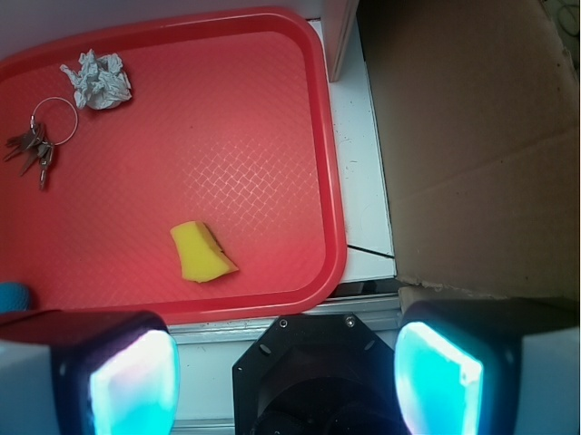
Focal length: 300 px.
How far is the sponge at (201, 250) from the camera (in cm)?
26.1
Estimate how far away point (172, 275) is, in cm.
28.8
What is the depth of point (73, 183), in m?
0.297
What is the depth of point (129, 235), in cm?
29.2
